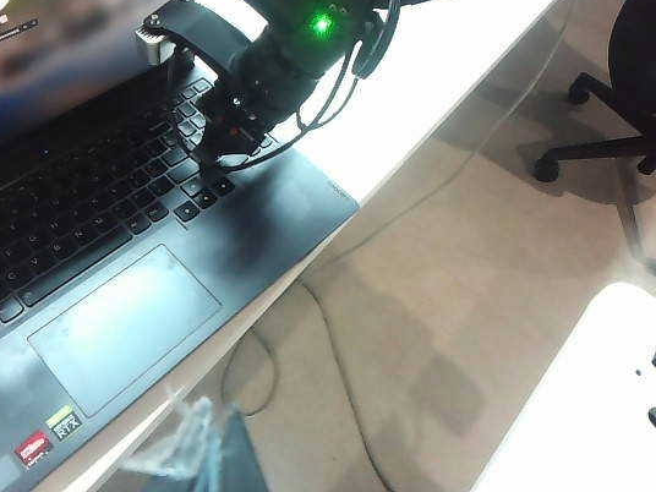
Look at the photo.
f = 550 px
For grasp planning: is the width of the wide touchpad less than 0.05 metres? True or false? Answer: false
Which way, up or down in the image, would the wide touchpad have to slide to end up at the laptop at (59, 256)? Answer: up
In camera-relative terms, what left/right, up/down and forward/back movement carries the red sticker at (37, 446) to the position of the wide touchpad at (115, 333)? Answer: right: 0.037 metres, up: 0.061 metres, forward: 0.048 metres
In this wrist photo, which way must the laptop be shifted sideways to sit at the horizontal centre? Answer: right
